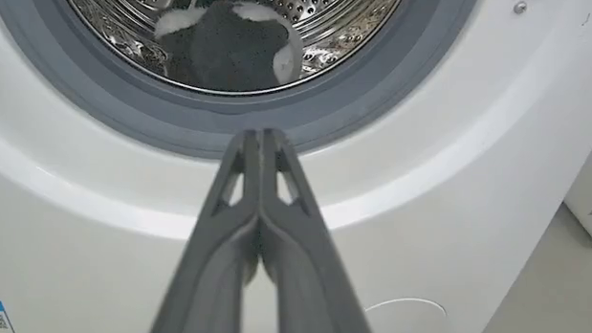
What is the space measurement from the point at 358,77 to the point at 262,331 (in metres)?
0.306

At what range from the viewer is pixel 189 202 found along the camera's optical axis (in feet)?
1.415

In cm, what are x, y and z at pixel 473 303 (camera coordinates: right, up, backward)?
(19.6, -15.2, -55.3)

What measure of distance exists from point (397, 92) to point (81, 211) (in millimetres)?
283

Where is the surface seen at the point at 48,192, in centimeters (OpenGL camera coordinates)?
(-20.8, -2.3, -38.7)

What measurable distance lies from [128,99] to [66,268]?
7.28 inches

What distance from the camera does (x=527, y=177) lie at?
0.426m

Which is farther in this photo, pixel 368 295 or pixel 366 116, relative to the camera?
pixel 368 295

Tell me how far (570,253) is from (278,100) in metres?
0.631

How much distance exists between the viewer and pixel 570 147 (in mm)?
408

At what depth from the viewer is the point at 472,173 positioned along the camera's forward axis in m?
0.414

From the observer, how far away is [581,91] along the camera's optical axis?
37.1 centimetres

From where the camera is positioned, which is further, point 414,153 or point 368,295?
point 368,295

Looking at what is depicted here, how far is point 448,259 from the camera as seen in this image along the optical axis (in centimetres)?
49.1

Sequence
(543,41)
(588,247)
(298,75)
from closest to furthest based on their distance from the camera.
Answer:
(543,41), (298,75), (588,247)

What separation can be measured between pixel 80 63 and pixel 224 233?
1.045 ft

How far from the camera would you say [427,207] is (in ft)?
1.432

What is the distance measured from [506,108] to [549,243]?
531mm

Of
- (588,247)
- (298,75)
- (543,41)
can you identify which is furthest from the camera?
(588,247)

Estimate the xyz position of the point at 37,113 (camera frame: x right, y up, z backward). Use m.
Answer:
(-0.204, 0.041, -0.356)

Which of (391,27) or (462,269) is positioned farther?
(462,269)

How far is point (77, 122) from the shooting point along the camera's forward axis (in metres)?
0.365

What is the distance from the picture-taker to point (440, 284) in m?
0.520
